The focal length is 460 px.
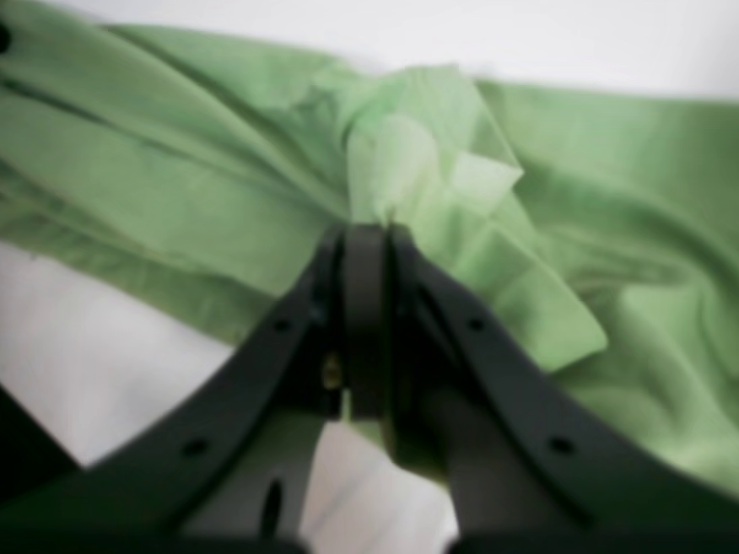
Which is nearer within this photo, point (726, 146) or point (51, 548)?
point (51, 548)

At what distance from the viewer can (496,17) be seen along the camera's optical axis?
0.22m

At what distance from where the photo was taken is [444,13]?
23.2 centimetres

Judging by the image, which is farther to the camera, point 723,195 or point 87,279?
point 87,279

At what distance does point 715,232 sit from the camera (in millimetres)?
161

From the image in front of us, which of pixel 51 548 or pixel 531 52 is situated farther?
pixel 531 52

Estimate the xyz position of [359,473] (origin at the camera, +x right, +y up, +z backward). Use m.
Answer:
(-0.004, -0.092, -0.215)

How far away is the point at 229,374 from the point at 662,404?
14.6cm

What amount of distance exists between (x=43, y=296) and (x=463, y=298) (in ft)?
1.13

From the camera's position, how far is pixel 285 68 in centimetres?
24.7

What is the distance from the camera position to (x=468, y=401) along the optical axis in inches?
2.93

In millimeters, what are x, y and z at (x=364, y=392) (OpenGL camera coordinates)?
(-1, -25, -99)

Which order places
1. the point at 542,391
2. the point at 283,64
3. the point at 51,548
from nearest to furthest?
the point at 51,548 < the point at 542,391 < the point at 283,64

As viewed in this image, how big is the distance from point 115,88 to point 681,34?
301mm

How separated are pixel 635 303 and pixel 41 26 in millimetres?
388

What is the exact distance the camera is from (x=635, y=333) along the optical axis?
15.5cm

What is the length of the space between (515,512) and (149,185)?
274mm

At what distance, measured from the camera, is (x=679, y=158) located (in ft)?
0.59

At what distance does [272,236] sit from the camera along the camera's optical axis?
224 millimetres

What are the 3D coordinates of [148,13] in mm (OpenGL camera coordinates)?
(-156, 186, -330)

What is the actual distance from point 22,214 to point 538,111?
1.123 ft

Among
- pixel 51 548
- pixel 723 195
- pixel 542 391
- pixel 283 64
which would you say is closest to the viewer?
pixel 51 548

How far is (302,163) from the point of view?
21.8 cm
